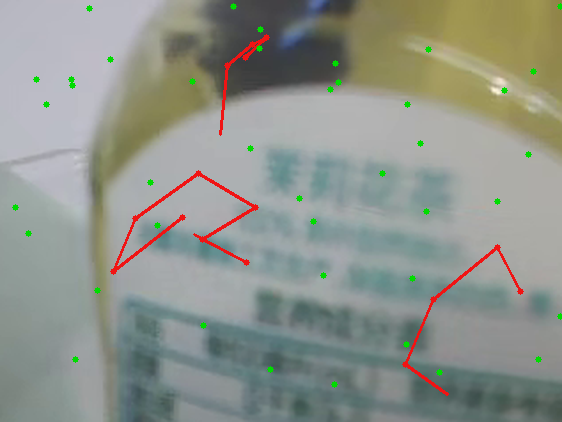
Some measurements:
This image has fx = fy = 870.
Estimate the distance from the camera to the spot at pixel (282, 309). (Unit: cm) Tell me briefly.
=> The spot at pixel (282, 309) sits 7.3 centimeters from the camera.
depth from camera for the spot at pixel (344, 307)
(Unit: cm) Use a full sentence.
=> The camera's distance to the spot at pixel (344, 307) comes out to 7.1 centimeters.
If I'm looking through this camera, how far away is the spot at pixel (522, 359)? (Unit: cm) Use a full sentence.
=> From the viewpoint of this photo, the spot at pixel (522, 359) is 6.8 centimeters away.
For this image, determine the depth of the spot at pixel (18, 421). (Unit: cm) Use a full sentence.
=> From the lens, the spot at pixel (18, 421) is about 18.5 centimeters away.
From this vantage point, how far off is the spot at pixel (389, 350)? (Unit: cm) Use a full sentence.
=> The spot at pixel (389, 350) has a depth from the camera of 7.0 centimeters.
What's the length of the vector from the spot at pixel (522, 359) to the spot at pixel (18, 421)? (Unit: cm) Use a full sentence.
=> The distance of the spot at pixel (522, 359) from the spot at pixel (18, 421) is about 14.1 centimeters.
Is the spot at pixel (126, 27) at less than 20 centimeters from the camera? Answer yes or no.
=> no
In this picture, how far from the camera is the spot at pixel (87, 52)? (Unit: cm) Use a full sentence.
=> The range from the camera to the spot at pixel (87, 52) is 41.0 centimeters.
